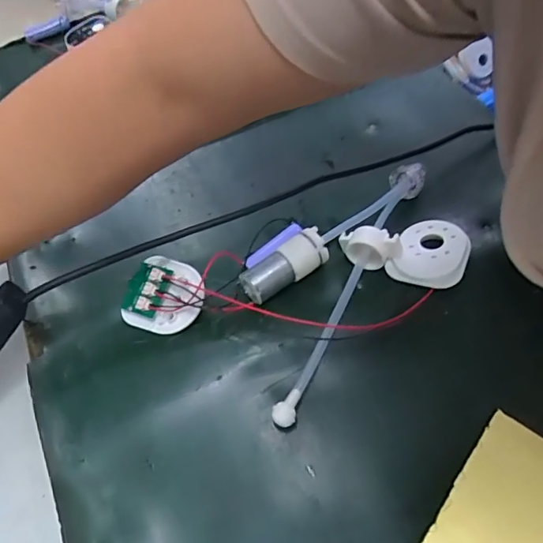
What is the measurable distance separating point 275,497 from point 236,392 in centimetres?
6.2

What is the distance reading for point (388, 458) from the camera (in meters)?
0.271

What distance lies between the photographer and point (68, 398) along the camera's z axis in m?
0.296

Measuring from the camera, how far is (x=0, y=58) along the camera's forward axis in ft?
1.743

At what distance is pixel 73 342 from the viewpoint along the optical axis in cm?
31.8

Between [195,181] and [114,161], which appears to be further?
[195,181]

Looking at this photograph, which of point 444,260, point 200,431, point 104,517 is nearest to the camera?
point 104,517

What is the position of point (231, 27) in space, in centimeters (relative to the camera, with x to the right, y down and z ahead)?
(-2.0, -12.2, 24.2)

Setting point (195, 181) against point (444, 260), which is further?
point (195, 181)

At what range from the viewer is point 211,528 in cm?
25.5

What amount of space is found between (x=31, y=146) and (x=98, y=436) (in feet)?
0.545

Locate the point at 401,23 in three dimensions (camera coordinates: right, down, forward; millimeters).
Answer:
(57, -109, 212)

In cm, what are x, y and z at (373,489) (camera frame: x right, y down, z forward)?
(5.5, 11.8, 26.1)

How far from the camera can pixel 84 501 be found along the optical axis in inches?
10.20

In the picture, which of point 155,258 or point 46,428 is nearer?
point 46,428

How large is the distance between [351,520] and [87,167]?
0.234 metres

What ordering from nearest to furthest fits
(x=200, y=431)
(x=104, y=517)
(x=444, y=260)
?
1. (x=104, y=517)
2. (x=200, y=431)
3. (x=444, y=260)

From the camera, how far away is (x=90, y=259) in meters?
0.362

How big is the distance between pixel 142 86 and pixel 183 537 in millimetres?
232

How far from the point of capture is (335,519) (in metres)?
0.255

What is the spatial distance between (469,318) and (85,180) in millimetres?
243

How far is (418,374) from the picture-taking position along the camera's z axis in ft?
0.964

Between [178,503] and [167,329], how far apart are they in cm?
10.3
